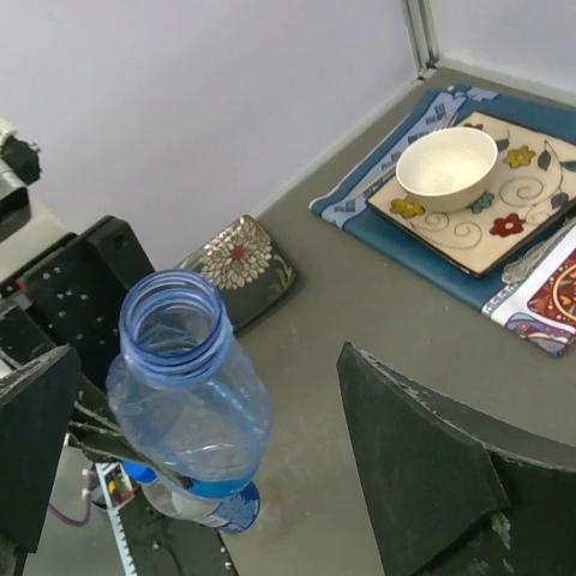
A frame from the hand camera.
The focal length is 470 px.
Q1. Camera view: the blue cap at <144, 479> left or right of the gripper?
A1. left

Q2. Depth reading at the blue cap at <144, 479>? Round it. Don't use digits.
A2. thirty-seven centimetres

